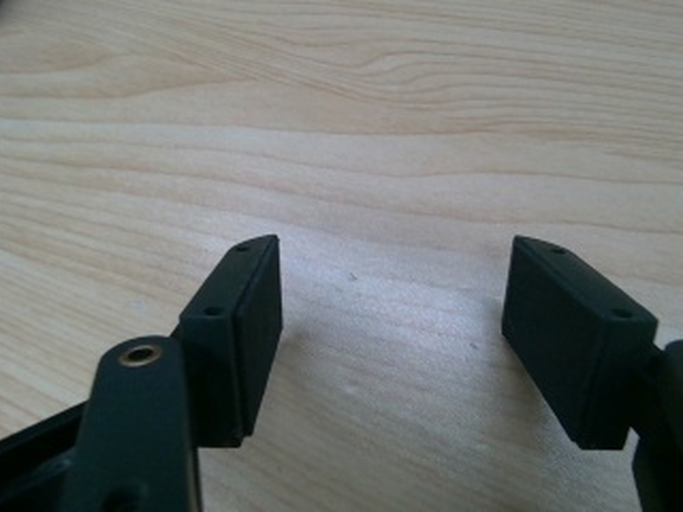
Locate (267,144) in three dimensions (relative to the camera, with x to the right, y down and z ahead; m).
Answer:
(-0.023, -0.035, 0.145)

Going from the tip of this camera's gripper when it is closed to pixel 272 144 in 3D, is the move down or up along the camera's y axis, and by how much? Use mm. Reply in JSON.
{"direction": "up", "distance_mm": 43}

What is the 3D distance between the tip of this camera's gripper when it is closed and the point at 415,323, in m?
0.010

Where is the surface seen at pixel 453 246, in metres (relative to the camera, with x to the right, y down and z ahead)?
(0.030, -0.003, 0.121)

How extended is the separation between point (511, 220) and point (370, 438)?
0.067 m

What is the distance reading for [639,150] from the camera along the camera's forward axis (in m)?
0.131

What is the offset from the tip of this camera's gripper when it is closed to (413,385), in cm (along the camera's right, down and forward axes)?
(0.4, 2.1, -0.7)

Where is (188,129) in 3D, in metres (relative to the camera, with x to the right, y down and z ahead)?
(-0.050, -0.041, 0.152)

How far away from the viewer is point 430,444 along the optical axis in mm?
99

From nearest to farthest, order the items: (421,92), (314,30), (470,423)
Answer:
(470,423) < (421,92) < (314,30)

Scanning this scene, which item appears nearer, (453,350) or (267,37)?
(453,350)

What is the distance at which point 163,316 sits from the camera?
0.393 feet

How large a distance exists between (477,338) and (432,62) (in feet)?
0.322

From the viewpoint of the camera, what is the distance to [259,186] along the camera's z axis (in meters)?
0.137

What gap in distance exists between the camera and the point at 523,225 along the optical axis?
0.123m

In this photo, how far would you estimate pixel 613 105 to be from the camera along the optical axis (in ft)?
0.461

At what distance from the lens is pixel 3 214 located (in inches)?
5.56

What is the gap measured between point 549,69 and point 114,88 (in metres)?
0.150

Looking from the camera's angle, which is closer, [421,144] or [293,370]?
[293,370]

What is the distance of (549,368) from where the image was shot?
8.0 cm

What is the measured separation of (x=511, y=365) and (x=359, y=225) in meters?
0.053

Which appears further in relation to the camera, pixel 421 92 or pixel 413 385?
pixel 421 92

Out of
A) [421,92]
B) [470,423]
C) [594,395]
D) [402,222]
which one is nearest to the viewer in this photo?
[594,395]

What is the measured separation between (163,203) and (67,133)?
1.98 inches

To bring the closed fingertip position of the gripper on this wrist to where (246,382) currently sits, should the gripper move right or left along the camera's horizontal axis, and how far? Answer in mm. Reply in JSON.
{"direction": "left", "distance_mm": 27}

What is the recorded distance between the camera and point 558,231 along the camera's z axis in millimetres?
121

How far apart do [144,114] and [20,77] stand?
5.8 cm
